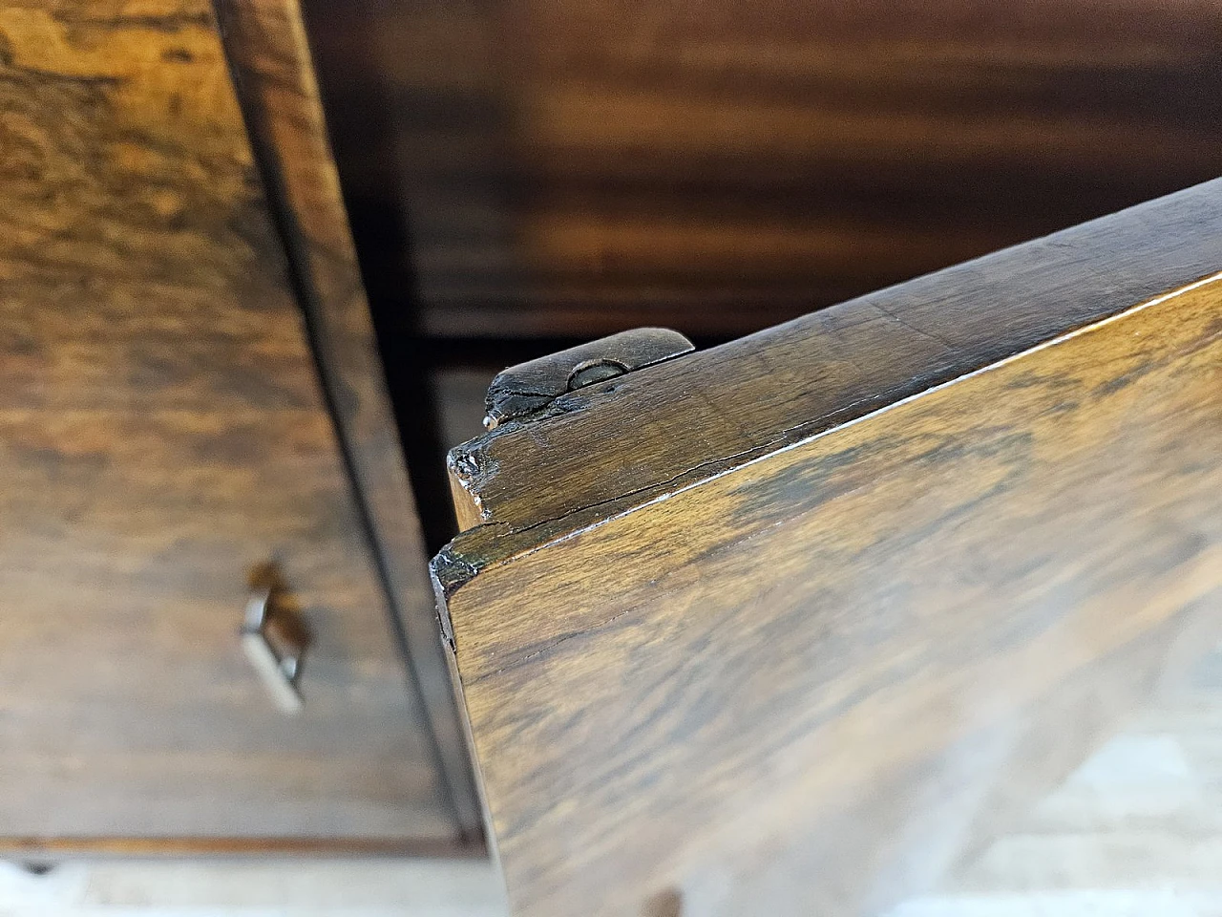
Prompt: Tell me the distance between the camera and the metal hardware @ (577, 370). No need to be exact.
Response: 27 cm.

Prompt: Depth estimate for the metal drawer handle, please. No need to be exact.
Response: 42 cm.

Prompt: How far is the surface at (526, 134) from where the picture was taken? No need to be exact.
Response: 32 cm.

